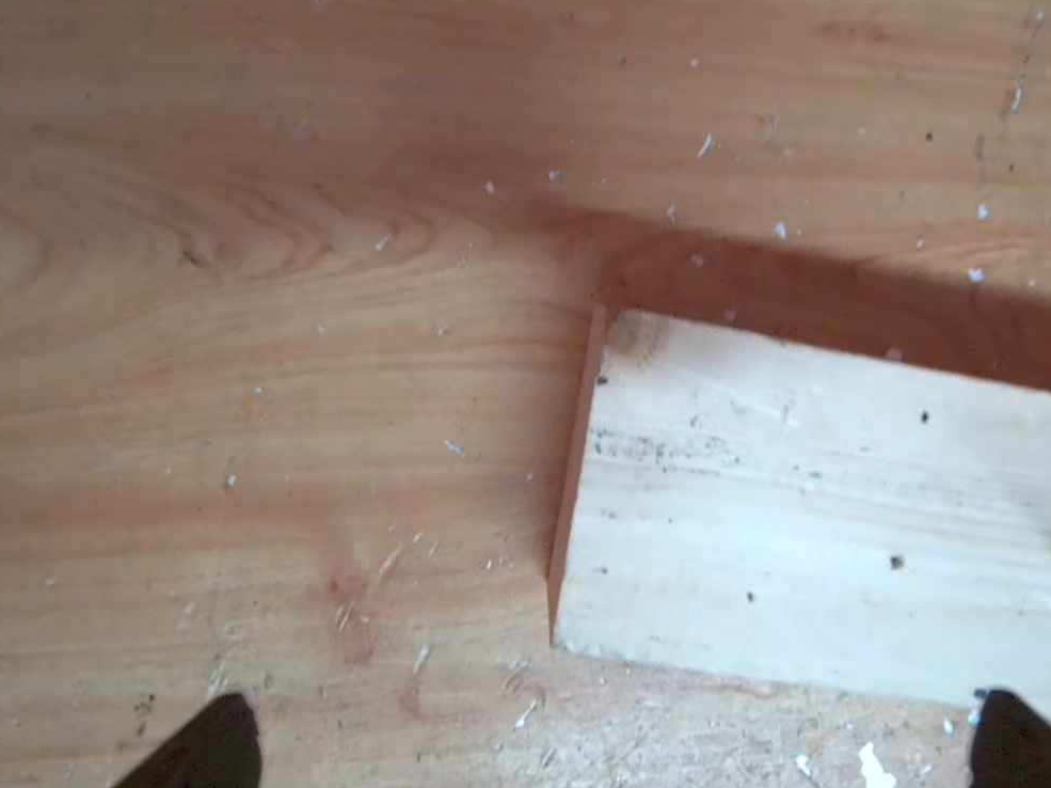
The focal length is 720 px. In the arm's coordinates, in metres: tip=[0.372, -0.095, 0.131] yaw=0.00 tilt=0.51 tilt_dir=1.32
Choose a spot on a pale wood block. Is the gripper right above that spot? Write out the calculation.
Pale wood block: at (825, 516)
Going straight down, the gripper lands at: (570, 558)
Error right in the picture ≈ 0.063 m
Error up in the picture ≈ 0.008 m
Picture right, in the arm's axes = (cos(yaw), sin(yaw)) = (cos(0.00), sin(0.00)) = (1.000, 0.000)
Picture up, in the arm's axes = (-sin(yaw), cos(yaw)) = (0.000, 1.000)
Move = error right × picture right + error up × picture up = 0.063 × (1.000, 0.000) + 0.008 × (0.000, 1.000) = (0.063, 0.008) m
Target = tip + move = (0.372, -0.095) + (0.063, 0.008) = (0.435, -0.087) m
Length of the move = √(0.063² + 0.008²) = 0.064 m
Lined up (within 0.02 m)? 0.064 ≥ 0.02, so no
